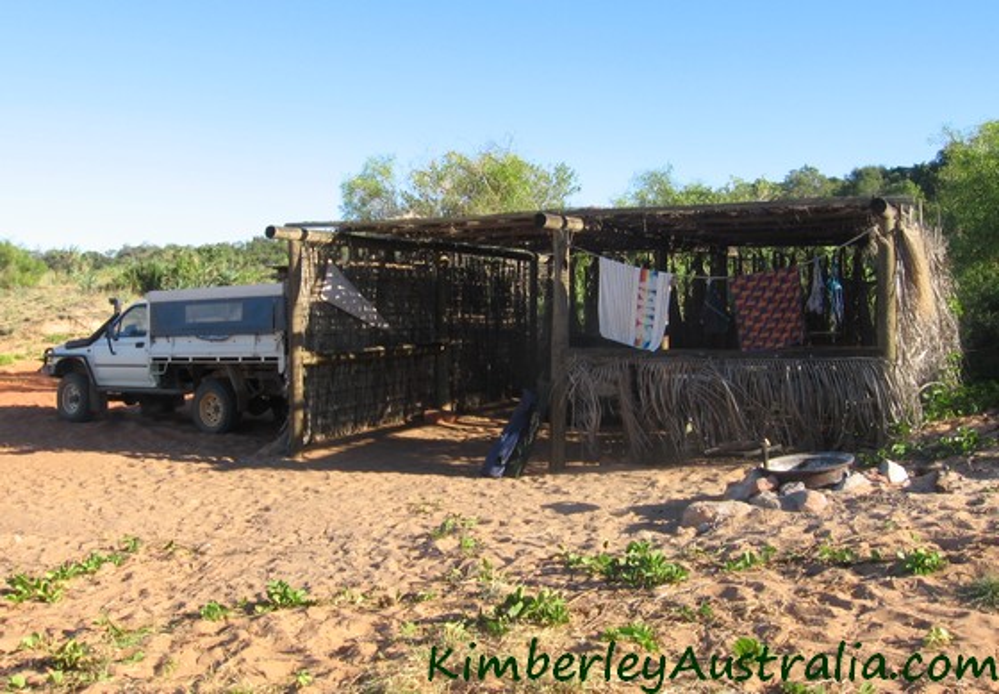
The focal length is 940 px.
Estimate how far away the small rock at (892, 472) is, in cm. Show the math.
Endpoints: (882, 461), (905, 483)
Real size ≈ 26.7 cm
Size in pixels = √((905 − 882)² + (483 − 461)²) = 32 px
Distance = focal length × real size ÷ size in pixels = 940 × 26.7 ÷ 32 = 784.3 cm
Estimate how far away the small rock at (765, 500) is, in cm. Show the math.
Endpoints: (749, 500), (781, 503)
Real size ≈ 24.5 cm
Size in pixels = √((781 − 749)² + (503 − 500)²) = 32 px
Distance = focal length × real size ÷ size in pixels = 940 × 24.5 ÷ 32 = 719.7 cm
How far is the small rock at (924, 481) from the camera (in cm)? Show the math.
Endpoints: (906, 486), (937, 486)
Real size ≈ 24.1 cm
Size in pixels = 937 − 906 = 31 px
Distance = focal length × real size ÷ size in pixels = 940 × 24.1 ÷ 31 = 730.8 cm
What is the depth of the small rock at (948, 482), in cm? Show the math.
Endpoints: (934, 481), (962, 481)
Real size ≈ 22.3 cm
Size in pixels = 962 − 934 = 28 px
Distance = focal length × real size ÷ size in pixels = 940 × 22.3 ÷ 28 = 748.6 cm
